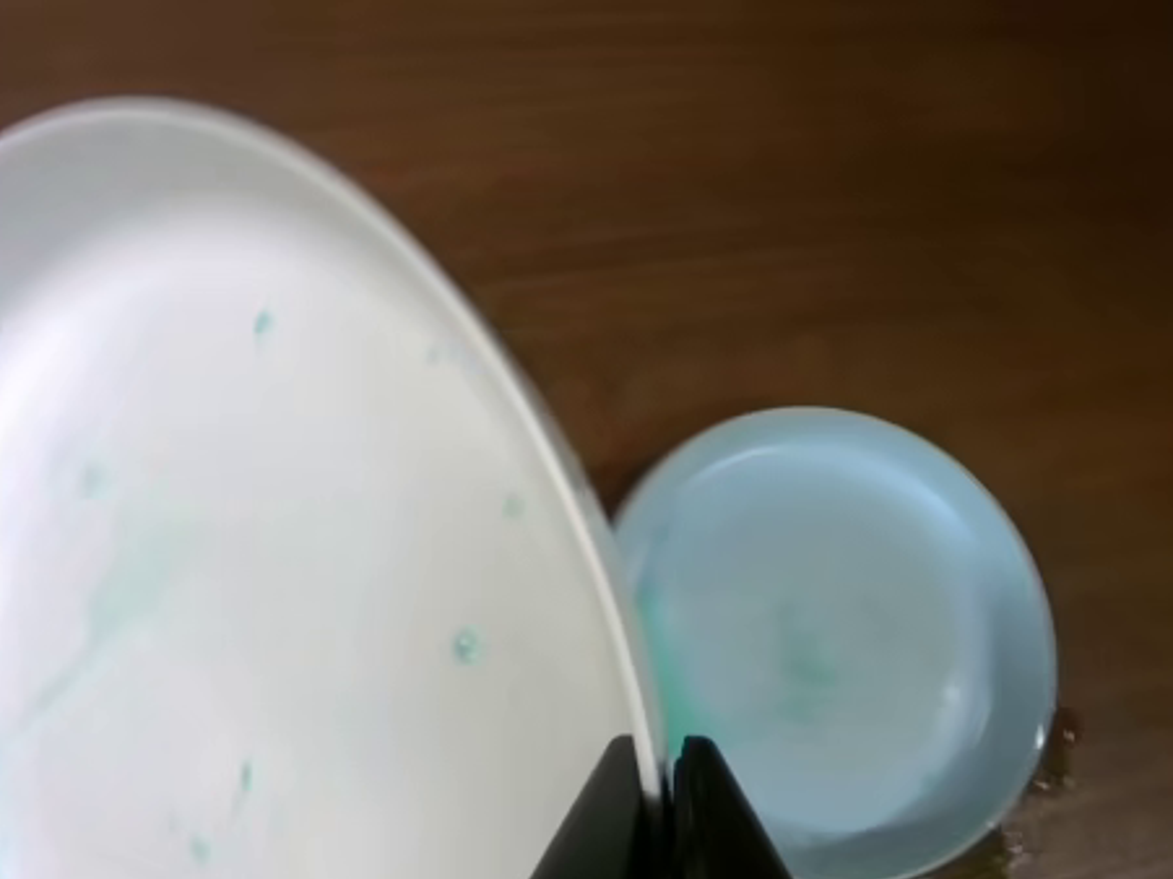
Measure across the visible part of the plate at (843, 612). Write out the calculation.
Physical span ≈ 18.4 cm
Opposite edges: (793, 410), (907, 877)
Span in the image = √((907 - 793)² + (877 - 410)²) = 481 px
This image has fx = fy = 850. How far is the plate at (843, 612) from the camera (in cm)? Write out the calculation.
Depth = focal length · physical span / span in the image = 850 · 18.4 / 481 = 32.5 cm
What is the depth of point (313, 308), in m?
0.104
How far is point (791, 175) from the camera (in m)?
0.421
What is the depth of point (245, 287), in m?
0.109
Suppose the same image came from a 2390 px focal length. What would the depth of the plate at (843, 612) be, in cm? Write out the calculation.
Depth = focal length · physical span / span in the image = 2390 · 18.4 / 481 = 91.4 cm
